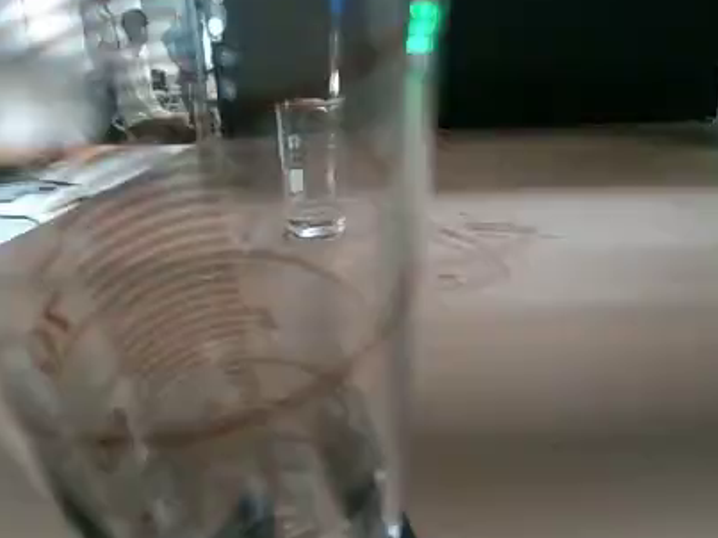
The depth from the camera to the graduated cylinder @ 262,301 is 10.9 centimetres.
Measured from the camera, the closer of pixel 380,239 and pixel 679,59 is pixel 380,239.
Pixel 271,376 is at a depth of 9.2 centimetres.
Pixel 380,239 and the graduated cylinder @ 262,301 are 15.4 centimetres apart.
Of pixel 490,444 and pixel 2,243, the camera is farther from pixel 490,444.
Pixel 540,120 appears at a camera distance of 157.0 centimetres.
